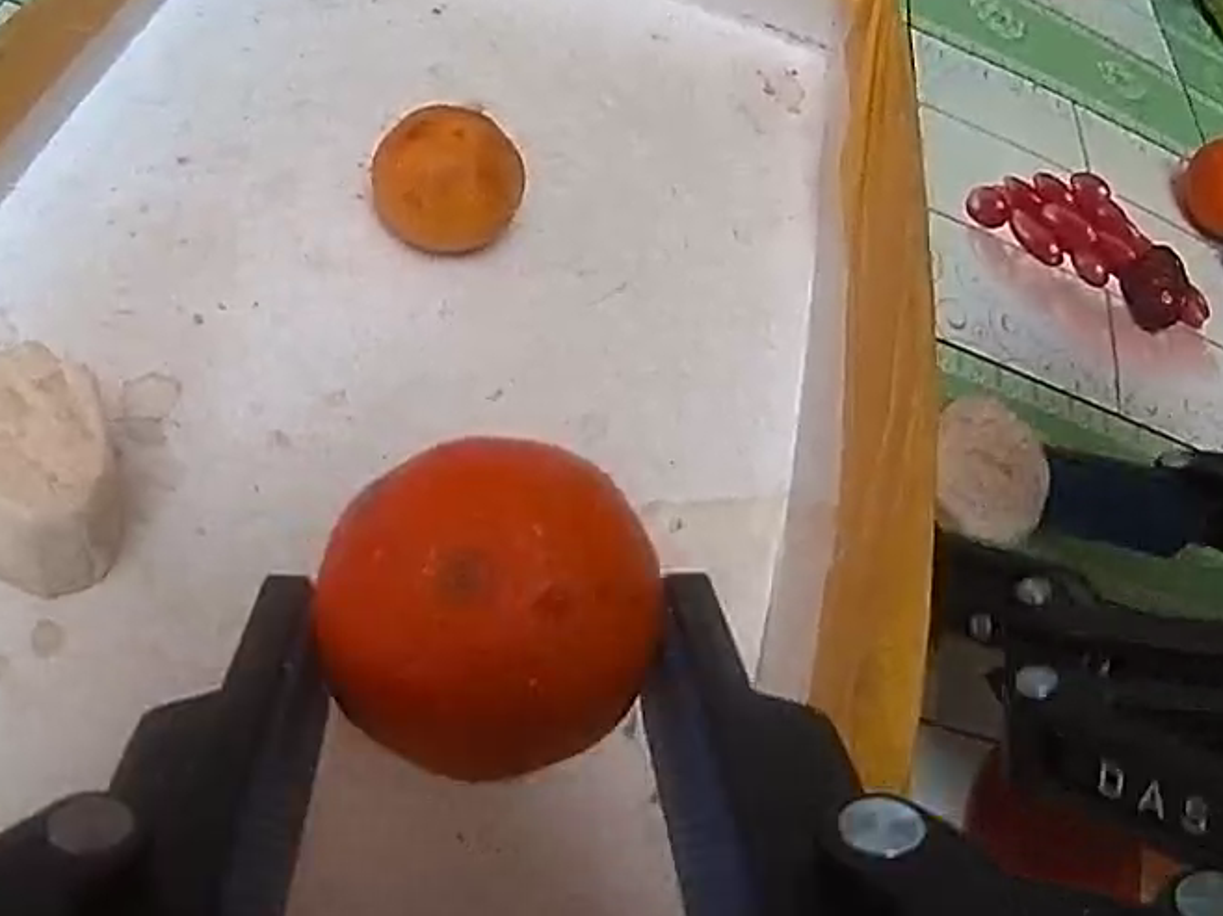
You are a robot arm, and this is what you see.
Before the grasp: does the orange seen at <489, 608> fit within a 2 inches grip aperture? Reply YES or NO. YES
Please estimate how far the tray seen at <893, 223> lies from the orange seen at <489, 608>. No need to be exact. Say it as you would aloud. seven inches
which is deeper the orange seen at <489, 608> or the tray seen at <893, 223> the tray
